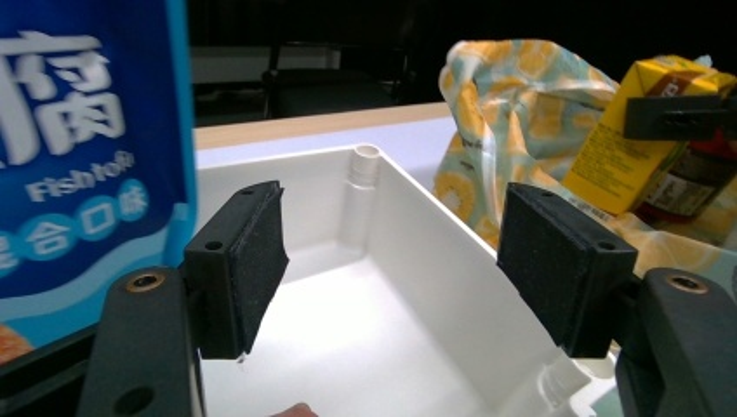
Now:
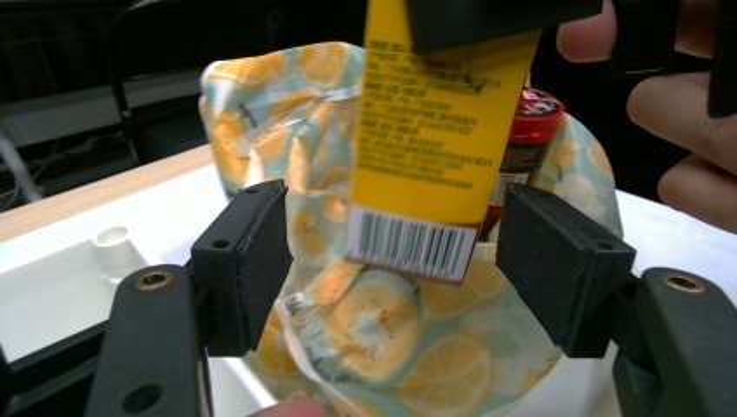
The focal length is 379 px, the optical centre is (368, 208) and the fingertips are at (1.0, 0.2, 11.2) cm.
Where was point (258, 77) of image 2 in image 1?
[493, 58]
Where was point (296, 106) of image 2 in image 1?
[506, 89]
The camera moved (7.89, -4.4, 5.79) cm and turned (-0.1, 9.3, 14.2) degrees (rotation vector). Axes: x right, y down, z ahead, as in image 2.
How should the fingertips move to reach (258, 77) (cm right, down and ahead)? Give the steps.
Match in image 1: (493, 58)
Lens distortion: small
Without the rotation = (493, 58) rotated by (0.1, -9.3, -14.2) degrees = (390, 44)
Parallax in x = 390 − 258 = 132 px
Pixels from centre = 390 − 368 = 22 px
Depth = (focal length × move right − pixels from centre × move ahead) ÷ parallax = (379 × 7.89 − 22 × 5.79) ÷ 132 = (2990.31 − 127.38) ÷ 132 = 2862.93 ÷ 132 = 21.7 cm
Right of the camera = (x − centre x) × depth ÷ focal length = (258 − 368) × 21.7 ÷ 379 = -6.3 cm
Down from the camera = (y − centre y) × depth ÷ focal length = (77 − 208) × 21.7 ÷ 379 = -7.5 cm
Offset = (right, down, depth) − fingertips = (-6.3, -7.5, 21.7) − (1.0, 0.2, 11.2) = (-7.3, -7.7, 10.5) cm
Between the fingers? no
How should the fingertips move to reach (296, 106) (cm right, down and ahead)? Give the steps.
Match in image 1: (506, 89)
Lens distortion: small
Without the rotation = (506, 89) rotated by (0.1, -9.3, -14.2) degrees = (409, 71)
Parallax in x = 409 − 296 = 113 px
Pixels from centre = 409 − 368 = 41 px
Depth = (focal length × move right − pixels from centre × move ahead) ÷ parallax = (379 × 7.89 − 41 × 5.79) ÷ 113 = (2990.31 − 237.39) ÷ 113 = 2752.92 ÷ 113 = 24.4 cm
Right of the camera = (x − centre x) × depth ÷ focal length = (296 − 368) × 24.4 ÷ 379 = -4.6 cm
Down from the camera = (y − centre y) × depth ÷ focal length = (106 − 208) × 24.4 ÷ 379 = -6.6 cm
Offset = (right, down, depth) − fingertips = (-4.6, -6.6, 24.4) − (1.0, 0.2, 11.2) = (-5.6, -6.8, 13.2) cm
Between the fingers? no
